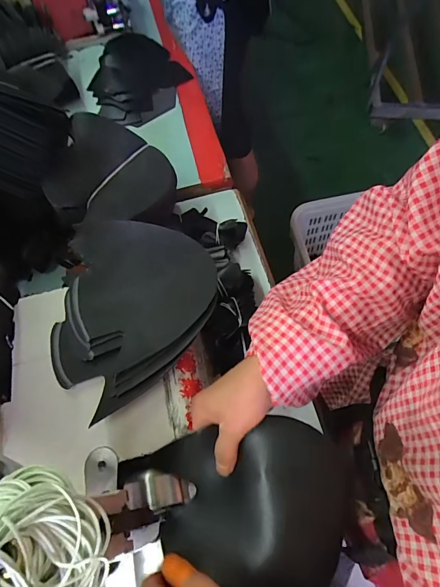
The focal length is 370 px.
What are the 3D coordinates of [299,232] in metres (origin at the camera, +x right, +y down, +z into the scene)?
(0.278, -0.212, 1.274)

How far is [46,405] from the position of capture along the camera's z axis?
0.41 meters

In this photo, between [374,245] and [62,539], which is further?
[374,245]

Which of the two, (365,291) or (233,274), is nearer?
(365,291)

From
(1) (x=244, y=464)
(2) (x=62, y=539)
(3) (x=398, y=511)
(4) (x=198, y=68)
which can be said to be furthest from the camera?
(4) (x=198, y=68)

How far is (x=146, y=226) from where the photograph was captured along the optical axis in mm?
453

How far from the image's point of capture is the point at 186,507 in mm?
352

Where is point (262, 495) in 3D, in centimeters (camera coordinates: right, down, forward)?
(4.0, 18.9, 34.2)

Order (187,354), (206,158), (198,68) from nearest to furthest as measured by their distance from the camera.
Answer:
(187,354) < (206,158) < (198,68)

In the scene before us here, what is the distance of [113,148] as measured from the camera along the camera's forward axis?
0.56 metres

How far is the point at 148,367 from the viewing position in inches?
15.57

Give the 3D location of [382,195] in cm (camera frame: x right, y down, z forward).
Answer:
(15.3, -9.3, 34.6)

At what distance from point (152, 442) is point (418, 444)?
247 mm

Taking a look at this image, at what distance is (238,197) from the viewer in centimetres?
68.7

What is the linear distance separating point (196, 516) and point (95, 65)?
0.93 m

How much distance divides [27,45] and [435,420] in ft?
3.17

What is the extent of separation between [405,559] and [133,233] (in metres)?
0.41

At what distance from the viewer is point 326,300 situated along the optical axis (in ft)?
1.12

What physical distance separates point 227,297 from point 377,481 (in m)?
0.29

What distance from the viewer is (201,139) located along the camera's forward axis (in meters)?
0.71

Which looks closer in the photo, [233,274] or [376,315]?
[376,315]

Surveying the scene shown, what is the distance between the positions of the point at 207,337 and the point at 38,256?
1.048 feet

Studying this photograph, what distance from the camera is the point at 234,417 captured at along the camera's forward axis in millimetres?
325
